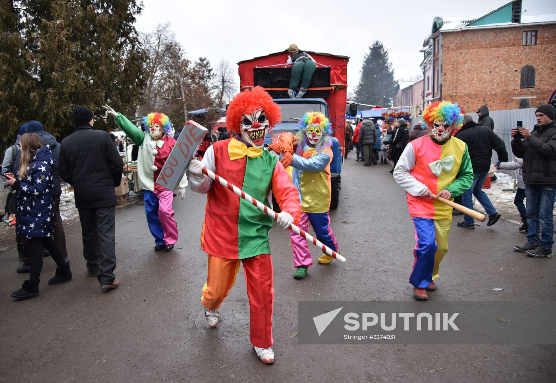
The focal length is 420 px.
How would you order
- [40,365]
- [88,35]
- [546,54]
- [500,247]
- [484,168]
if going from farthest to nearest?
[546,54] → [88,35] → [484,168] → [500,247] → [40,365]

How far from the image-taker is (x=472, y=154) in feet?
24.3

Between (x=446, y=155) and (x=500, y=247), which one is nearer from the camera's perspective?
(x=446, y=155)

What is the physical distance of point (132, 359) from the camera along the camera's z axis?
3.41 meters

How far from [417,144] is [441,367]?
7.49 feet

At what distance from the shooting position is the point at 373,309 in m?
4.23

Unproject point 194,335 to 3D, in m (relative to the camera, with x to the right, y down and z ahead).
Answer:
(-0.75, 1.29, 3.78)

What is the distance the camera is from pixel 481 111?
9297 millimetres

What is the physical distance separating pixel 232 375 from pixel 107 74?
34.0 feet

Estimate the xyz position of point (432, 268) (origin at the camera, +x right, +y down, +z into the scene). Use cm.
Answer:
(162, 81, 442)

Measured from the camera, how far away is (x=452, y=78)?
3609cm

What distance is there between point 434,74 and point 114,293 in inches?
1544

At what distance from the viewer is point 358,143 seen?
66.3 ft

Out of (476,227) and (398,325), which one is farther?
(476,227)

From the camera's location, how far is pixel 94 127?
1227 centimetres

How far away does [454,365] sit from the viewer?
3240 millimetres

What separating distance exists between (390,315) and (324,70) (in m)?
7.12

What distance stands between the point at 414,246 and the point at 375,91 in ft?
245

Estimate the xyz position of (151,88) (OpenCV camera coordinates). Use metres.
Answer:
(-10.46, -8.55, 34.84)

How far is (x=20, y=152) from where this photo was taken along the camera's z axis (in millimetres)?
5371

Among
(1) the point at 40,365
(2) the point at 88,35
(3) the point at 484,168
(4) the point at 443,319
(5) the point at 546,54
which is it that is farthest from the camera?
(5) the point at 546,54

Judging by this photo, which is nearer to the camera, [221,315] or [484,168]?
[221,315]

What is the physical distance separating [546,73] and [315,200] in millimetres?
38084
